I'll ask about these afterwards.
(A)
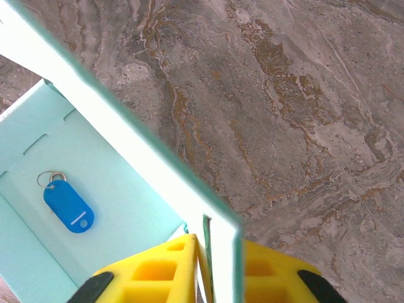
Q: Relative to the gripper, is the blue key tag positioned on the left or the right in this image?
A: Left.
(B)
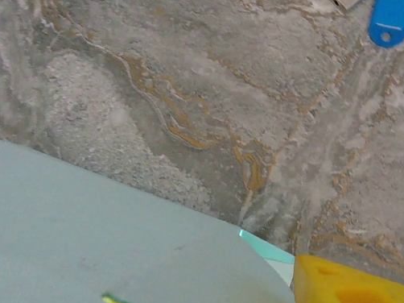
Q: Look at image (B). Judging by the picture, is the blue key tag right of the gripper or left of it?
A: Right.
